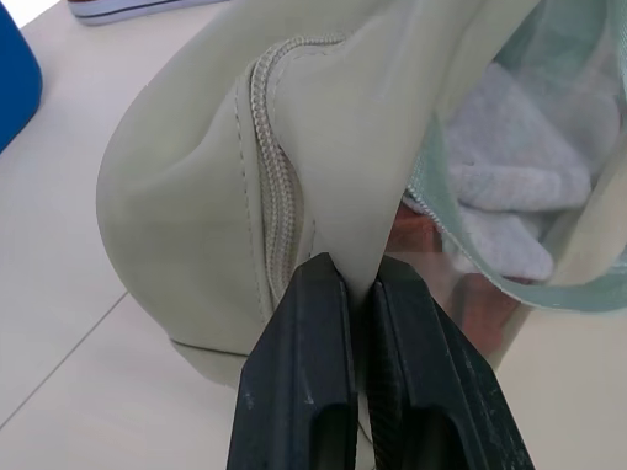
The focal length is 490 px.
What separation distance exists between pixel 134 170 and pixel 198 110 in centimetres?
2.0

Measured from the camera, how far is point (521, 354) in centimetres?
19.1

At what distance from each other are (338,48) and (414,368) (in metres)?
0.062

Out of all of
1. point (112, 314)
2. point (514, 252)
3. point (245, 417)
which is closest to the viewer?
point (245, 417)

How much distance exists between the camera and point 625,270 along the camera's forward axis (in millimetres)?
179

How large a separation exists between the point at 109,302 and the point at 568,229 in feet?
0.762

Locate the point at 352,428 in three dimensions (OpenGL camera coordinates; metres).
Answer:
(0.005, -0.024, -0.060)

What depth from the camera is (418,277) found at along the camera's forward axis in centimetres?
8.1

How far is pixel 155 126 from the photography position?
0.110m

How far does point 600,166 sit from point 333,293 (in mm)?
187

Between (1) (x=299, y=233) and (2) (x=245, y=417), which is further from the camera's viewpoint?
(1) (x=299, y=233)

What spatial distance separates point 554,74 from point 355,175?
164mm

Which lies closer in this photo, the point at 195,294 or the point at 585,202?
the point at 195,294

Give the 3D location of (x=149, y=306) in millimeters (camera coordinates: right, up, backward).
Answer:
(-46, -20, -136)

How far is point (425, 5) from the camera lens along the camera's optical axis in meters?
0.089

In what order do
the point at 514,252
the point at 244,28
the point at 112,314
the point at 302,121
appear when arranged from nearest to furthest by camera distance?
the point at 302,121
the point at 244,28
the point at 514,252
the point at 112,314

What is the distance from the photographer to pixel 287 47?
0.325 feet

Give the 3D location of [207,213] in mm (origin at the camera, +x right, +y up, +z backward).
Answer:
(-23, 5, -107)

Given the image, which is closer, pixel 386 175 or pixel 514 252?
pixel 386 175

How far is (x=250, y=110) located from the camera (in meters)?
0.095

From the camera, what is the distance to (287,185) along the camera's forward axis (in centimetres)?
9.7

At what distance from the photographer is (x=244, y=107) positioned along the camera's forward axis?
0.312 feet

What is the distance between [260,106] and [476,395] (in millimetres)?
64
